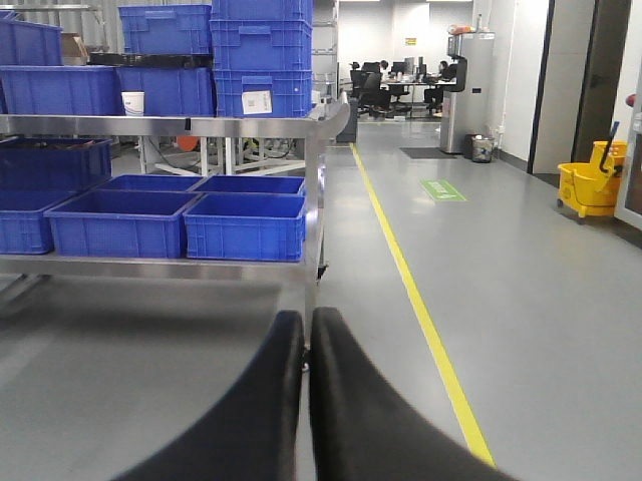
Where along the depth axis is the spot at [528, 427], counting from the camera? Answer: Approximately 149.2 cm.
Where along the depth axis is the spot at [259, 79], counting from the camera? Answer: Approximately 166.0 cm.
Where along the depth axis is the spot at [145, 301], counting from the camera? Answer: Approximately 224.3 cm.
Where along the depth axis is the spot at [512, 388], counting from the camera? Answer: Approximately 167.4 cm.
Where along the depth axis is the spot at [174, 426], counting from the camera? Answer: Approximately 147.4 cm.
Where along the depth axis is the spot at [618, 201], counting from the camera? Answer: Approximately 319.2 cm.
